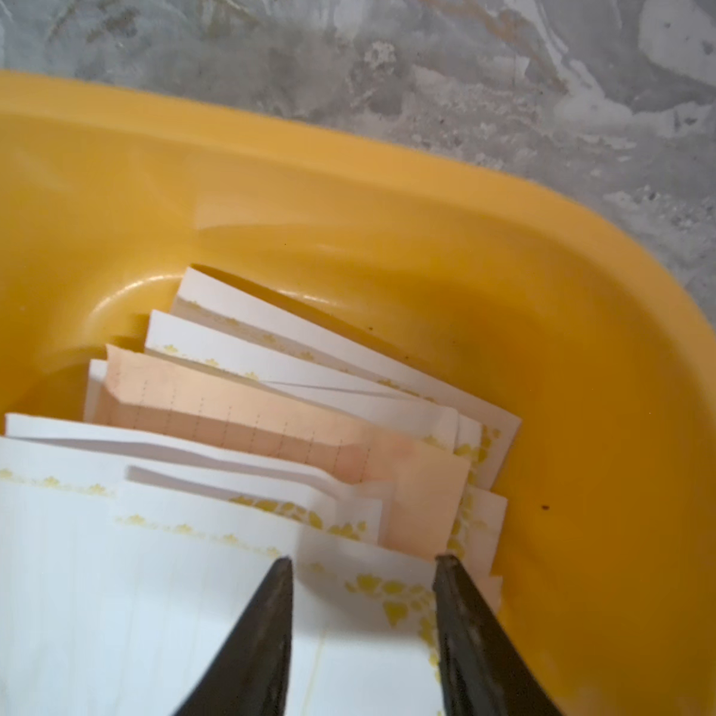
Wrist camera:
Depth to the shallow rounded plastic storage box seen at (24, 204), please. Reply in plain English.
That's 7.8cm.
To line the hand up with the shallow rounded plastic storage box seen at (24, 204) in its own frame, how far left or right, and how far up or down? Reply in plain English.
The gripper should go 6.8cm left and 7.7cm up.
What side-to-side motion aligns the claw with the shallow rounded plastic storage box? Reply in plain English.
From here, 6.8cm left.
